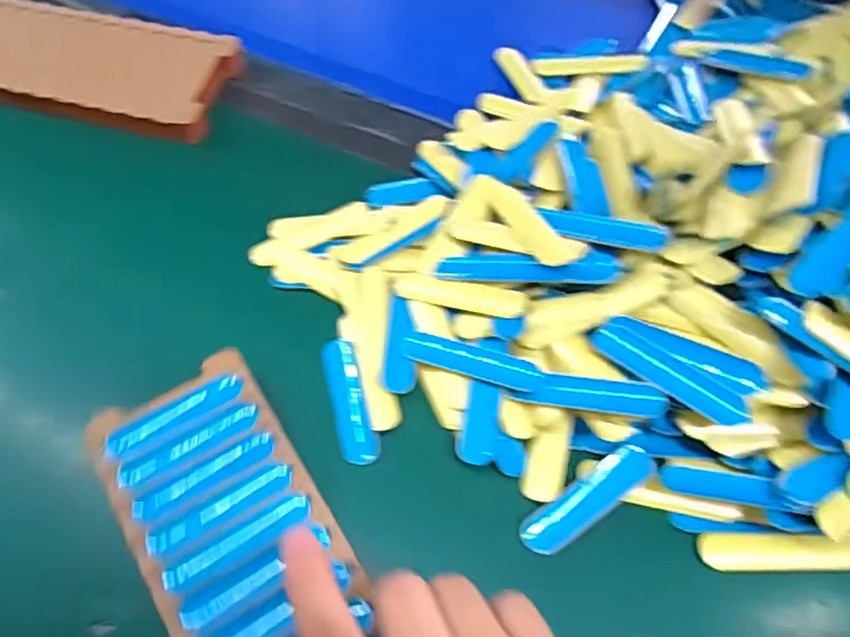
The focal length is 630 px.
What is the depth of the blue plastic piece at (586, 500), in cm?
25.7
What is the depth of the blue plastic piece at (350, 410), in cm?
28.5
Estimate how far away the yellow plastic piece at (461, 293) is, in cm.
29.0
